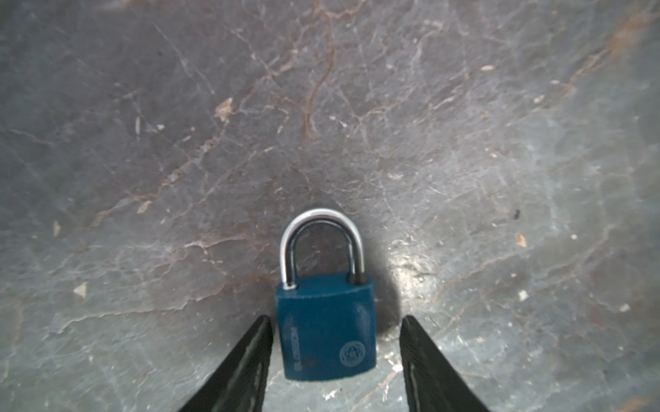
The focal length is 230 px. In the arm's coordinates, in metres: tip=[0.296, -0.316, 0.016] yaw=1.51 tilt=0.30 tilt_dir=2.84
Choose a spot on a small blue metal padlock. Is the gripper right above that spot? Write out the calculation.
Small blue metal padlock: at (326, 318)
Going straight down, the gripper lands at: (332, 332)
Error right in the picture ≈ -0.003 m
Error up in the picture ≈ 0.011 m
Picture right, in the arm's axes = (cos(yaw), sin(yaw)) = (cos(1.51), sin(1.51)) = (0.061, 0.998)
Picture up, in the arm's axes = (-sin(yaw), cos(yaw)) = (-0.998, 0.061)
Move = error right × picture right + error up × picture up = -0.003 × (0.061, 0.998) + 0.011 × (-0.998, 0.061) = (-0.011, -0.002) m
Target = tip + move = (0.296, -0.316) + (-0.011, -0.002) = (0.285, -0.318) m
Length of the move = √((-0.011)² + (-0.002)²) = 0.011 m
Lined up (within 0.02 m)? 0.011 < 0.02, so yes
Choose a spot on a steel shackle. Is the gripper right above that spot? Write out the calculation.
Steel shackle: at (328, 216)
Going straight down, the gripper lands at: (332, 332)
Error right in the picture ≈ -0.002 m
Error up in the picture ≈ 0.044 m
Picture right, in the arm's axes = (cos(yaw), sin(yaw)) = (cos(1.51), sin(1.51)) = (0.061, 0.998)
Picture up, in the arm's axes = (-sin(yaw), cos(yaw)) = (-0.998, 0.061)
Move = error right × picture right + error up × picture up = -0.002 × (0.061, 0.998) + 0.044 × (-0.998, 0.061) = (-0.044, 0.001) m
Target = tip + move = (0.296, -0.316) + (-0.044, 0.001) = (0.252, -0.315) m
Length of the move = √((-0.044)² + 0.001²) = 0.044 m
Lined up (within 0.02 m)? 0.044 ≥ 0.02, so no
